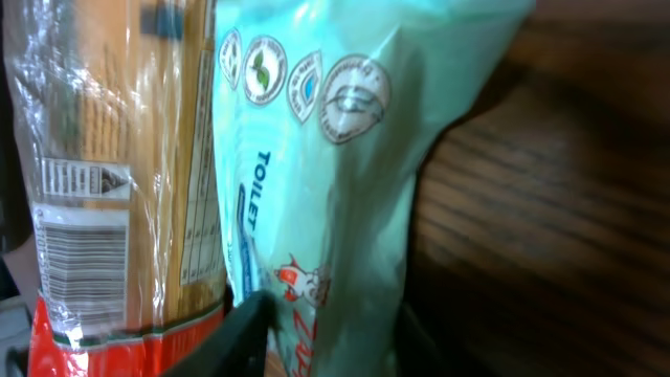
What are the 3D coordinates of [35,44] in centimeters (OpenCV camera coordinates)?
(-8.0, -3.8, 9.1)

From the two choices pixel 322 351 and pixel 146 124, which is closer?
pixel 322 351

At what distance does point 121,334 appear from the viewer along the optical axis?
11.4cm

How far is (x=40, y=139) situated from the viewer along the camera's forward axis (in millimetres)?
96

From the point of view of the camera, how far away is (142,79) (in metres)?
0.095

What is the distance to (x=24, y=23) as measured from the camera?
9.0 cm

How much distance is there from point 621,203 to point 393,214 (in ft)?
0.145

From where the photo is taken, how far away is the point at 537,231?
0.076 meters

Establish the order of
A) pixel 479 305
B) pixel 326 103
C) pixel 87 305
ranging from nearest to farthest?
pixel 326 103 < pixel 479 305 < pixel 87 305

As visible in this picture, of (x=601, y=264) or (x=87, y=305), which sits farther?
(x=87, y=305)

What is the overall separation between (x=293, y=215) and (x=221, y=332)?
0.092 feet

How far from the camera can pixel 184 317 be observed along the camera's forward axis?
12.6cm

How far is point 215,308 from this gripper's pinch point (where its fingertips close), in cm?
6.4

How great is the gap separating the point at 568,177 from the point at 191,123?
9.9 cm

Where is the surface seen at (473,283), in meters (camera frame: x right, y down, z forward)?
(0.035, 0.024, 0.085)

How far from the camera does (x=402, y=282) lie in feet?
0.282

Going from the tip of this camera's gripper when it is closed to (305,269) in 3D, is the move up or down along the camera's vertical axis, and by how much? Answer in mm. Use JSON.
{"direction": "up", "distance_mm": 18}

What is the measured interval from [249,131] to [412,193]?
4.6 centimetres

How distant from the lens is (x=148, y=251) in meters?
0.110

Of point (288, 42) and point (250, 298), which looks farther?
point (250, 298)

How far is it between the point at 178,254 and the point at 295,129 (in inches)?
2.97

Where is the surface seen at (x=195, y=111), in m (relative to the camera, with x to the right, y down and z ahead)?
(-0.041, -0.023, 0.103)

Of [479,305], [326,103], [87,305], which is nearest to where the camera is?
[326,103]

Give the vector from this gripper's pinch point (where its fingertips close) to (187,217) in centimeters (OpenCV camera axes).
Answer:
(-4.8, -2.5, 1.8)

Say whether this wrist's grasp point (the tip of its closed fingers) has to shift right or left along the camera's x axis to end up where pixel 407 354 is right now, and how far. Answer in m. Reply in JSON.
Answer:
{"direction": "right", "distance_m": 0.018}

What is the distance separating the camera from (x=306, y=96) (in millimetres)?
63

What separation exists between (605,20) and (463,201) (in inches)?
1.78
